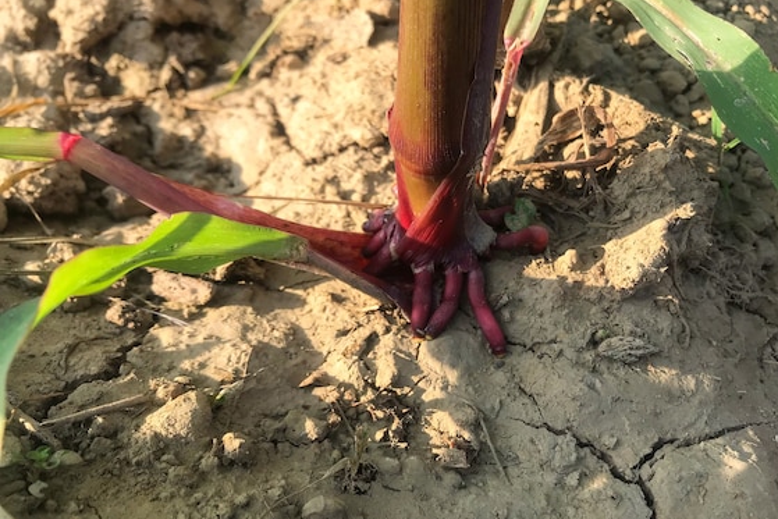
depth of the purple root near 450,269: 28.9 cm.
required jaw opening for the purple root near 450,269: 4.8 cm.
length estimate for the small stone near 181,290: 1.7 cm.
